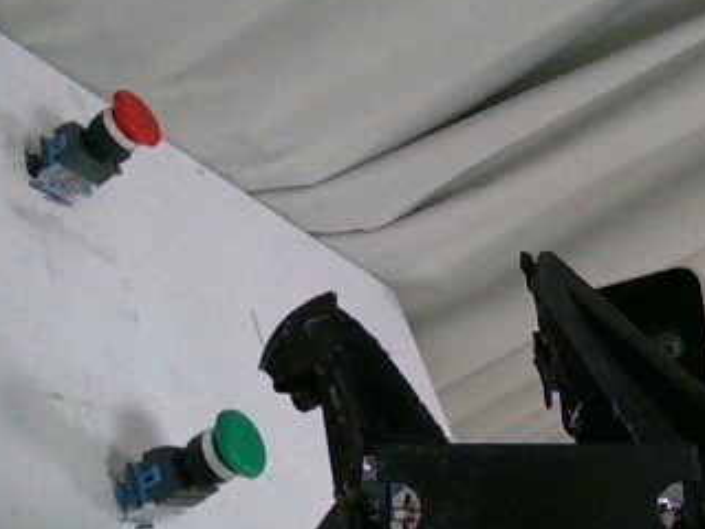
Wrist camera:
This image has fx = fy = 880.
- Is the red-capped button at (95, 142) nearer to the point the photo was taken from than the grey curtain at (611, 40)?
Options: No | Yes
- Yes
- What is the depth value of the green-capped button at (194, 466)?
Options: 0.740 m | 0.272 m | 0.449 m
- 0.449 m
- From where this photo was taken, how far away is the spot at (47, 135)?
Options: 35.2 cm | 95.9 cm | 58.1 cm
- 58.1 cm
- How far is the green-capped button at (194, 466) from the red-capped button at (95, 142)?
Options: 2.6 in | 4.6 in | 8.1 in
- 8.1 in
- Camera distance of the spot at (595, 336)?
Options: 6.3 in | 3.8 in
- 6.3 in
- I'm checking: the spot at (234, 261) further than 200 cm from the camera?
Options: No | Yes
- No
